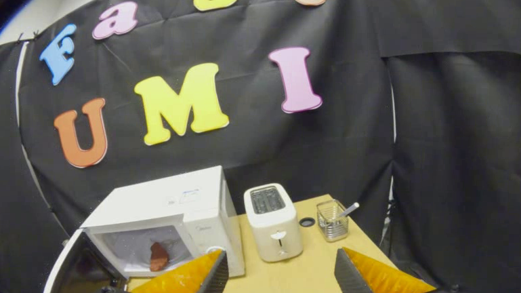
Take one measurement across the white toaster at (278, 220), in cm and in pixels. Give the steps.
True span ≈ 11.5 cm
Edges: (251, 228), (296, 215)
Span in pixels = sqrt((296 - 251)^2 + (228 - 215)^2) = 47 px
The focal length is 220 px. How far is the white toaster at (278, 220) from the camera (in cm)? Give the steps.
Distance from the camera = focal length * true span / span in pixels = 220 * 11.5 / 47 = 53.8 cm
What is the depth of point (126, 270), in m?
0.477
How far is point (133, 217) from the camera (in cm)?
43.2
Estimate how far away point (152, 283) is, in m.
0.086
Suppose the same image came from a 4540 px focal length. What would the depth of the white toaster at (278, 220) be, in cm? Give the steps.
Distance from the camera = focal length * true span / span in pixels = 4540 * 11.5 / 47 = 1110.9 cm
